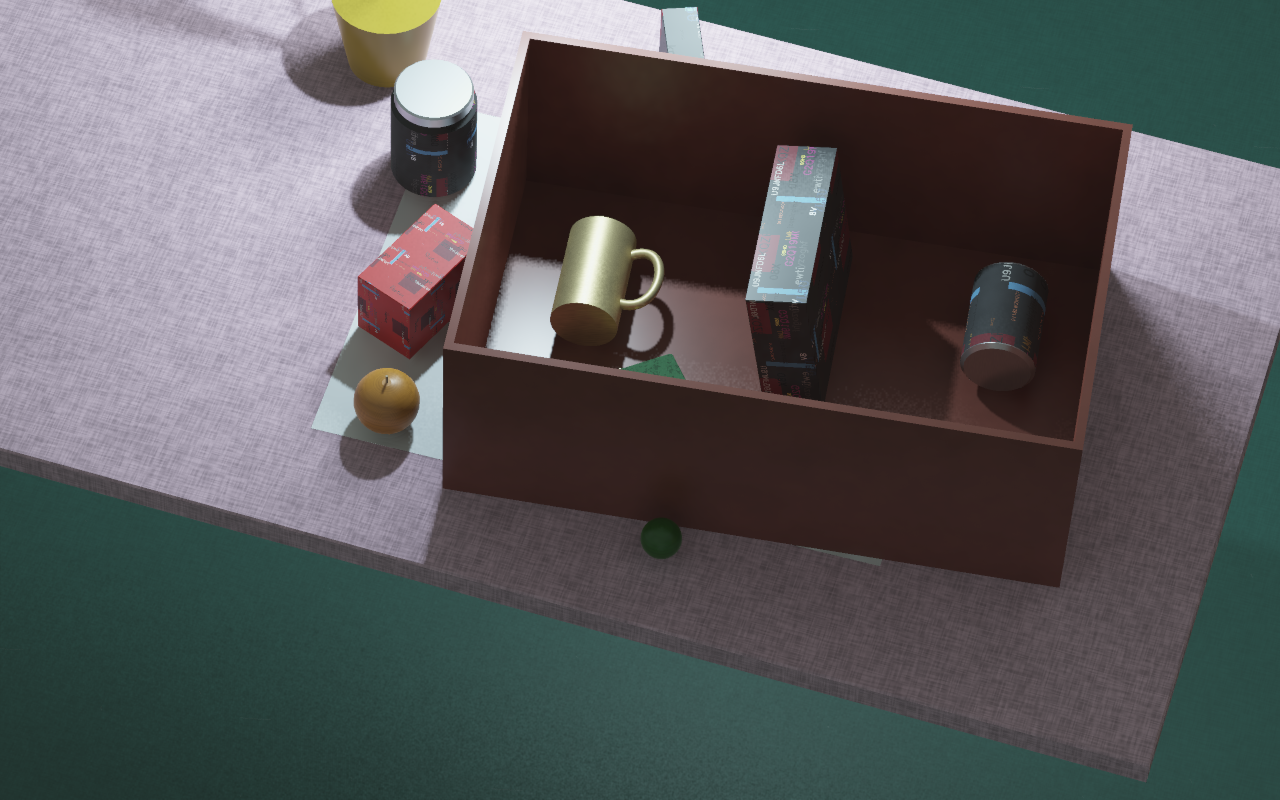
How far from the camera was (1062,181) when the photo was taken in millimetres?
5107

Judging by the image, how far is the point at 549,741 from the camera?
5911 mm

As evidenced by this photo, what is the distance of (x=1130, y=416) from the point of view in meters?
5.098

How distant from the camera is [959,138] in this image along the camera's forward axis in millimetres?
5083

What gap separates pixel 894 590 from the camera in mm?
4963

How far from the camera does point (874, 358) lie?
16.821 ft

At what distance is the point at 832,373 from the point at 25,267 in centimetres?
80.7

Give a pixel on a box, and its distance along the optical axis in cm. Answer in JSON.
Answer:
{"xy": [800, 273], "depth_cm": 497.2}

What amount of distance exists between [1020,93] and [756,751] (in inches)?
41.32

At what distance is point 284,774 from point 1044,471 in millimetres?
1347

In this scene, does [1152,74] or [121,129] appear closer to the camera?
[121,129]

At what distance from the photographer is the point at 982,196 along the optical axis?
16.883 ft

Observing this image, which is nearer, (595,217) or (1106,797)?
(595,217)

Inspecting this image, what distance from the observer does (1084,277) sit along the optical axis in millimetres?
5198

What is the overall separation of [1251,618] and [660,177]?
118.5cm

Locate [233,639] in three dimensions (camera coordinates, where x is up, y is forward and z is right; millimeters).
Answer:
(-275, 5982, -467)

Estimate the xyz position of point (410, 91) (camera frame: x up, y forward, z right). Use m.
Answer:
(0.305, 5.158, -0.227)

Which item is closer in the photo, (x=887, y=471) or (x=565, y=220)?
(x=887, y=471)
